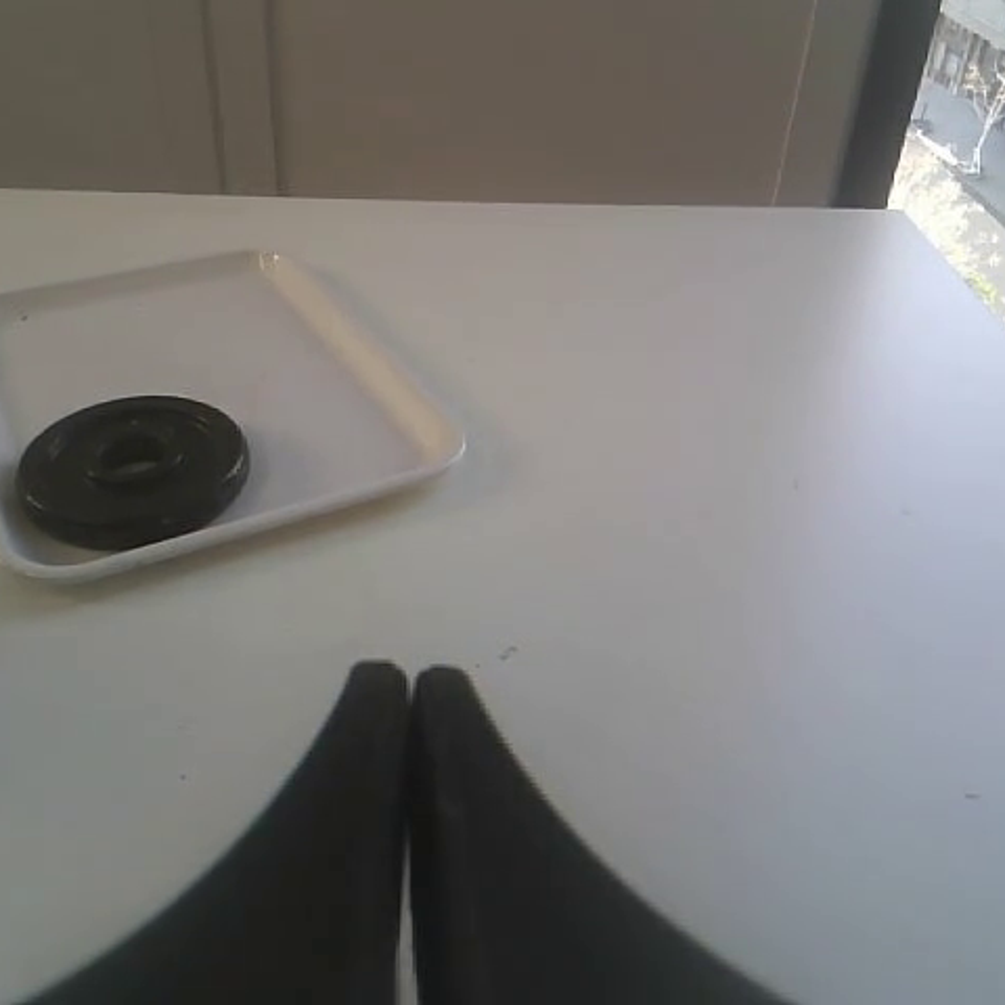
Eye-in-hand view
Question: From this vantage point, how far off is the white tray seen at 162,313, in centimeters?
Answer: 57.3 centimeters

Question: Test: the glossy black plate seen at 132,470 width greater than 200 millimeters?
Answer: No

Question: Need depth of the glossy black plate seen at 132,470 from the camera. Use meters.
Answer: 0.429 meters

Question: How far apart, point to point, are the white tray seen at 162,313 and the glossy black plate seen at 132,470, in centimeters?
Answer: 16.9 centimeters

